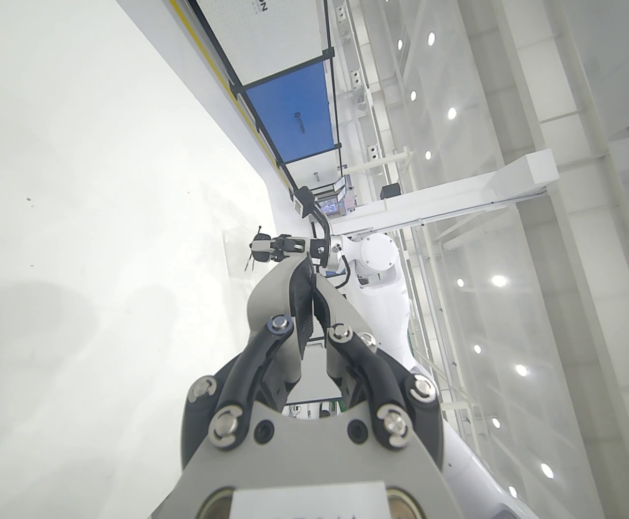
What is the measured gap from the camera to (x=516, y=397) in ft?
10.26

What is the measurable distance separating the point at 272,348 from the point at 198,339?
0.27 meters

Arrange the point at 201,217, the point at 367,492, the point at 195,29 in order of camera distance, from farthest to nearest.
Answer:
1. the point at 195,29
2. the point at 201,217
3. the point at 367,492

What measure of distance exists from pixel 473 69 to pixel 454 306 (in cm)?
359.6

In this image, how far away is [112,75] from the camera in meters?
0.25

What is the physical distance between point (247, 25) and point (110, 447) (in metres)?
2.57

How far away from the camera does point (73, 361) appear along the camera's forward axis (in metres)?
0.17

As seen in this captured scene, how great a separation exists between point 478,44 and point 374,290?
426.6 centimetres

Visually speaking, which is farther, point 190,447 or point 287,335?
point 287,335

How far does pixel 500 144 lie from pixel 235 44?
319.1cm

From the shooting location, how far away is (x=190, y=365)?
0.920ft

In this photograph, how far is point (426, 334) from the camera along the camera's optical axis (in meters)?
4.74

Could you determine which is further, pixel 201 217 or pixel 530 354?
pixel 530 354

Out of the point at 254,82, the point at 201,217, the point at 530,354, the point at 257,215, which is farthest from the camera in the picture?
the point at 530,354

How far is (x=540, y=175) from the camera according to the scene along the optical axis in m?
2.31

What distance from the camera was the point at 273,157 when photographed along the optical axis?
9.673 ft

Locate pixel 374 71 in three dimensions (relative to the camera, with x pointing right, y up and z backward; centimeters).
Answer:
(121.1, 388.3, -419.6)

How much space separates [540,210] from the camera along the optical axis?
2.67 metres

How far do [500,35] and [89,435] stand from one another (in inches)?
173.55

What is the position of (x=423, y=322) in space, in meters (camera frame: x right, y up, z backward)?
(2.413, -1.038, -4.757)

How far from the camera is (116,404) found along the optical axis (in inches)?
7.44

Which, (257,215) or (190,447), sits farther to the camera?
(257,215)

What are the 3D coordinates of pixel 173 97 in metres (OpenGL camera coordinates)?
(-0.224, 0.288, -0.356)
